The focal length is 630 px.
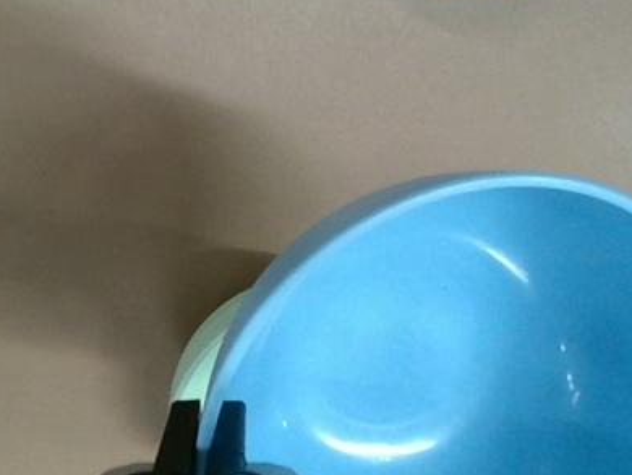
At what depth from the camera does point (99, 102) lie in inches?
10.59

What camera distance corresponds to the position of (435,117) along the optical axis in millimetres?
338

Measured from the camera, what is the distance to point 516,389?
0.631ft

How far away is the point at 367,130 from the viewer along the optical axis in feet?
1.069

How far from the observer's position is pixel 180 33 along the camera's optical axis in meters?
0.270

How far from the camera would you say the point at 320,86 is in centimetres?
30.6

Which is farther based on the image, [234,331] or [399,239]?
[399,239]

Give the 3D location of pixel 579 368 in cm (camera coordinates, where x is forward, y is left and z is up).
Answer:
(18.5, -7.3, -3.6)

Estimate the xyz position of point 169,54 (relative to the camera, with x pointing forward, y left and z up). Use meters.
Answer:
(0.272, 0.066, 0.082)

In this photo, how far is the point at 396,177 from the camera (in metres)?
0.345

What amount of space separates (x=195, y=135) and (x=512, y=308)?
0.553 ft

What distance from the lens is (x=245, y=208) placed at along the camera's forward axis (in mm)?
317

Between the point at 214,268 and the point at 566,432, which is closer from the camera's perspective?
the point at 566,432

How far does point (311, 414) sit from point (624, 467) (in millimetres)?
83

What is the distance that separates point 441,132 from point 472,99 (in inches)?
0.93

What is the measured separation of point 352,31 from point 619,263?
18.4 cm

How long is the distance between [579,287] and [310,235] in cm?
7.9

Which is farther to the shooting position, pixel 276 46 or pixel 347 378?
pixel 276 46

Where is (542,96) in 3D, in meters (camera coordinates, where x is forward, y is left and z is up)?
(0.358, -0.125, 0.079)

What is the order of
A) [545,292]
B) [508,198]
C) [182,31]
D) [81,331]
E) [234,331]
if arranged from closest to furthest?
1. [234,331]
2. [508,198]
3. [545,292]
4. [182,31]
5. [81,331]

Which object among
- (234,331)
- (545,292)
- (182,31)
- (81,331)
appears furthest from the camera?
(81,331)

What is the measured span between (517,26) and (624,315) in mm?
211

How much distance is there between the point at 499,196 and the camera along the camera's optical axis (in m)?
0.160
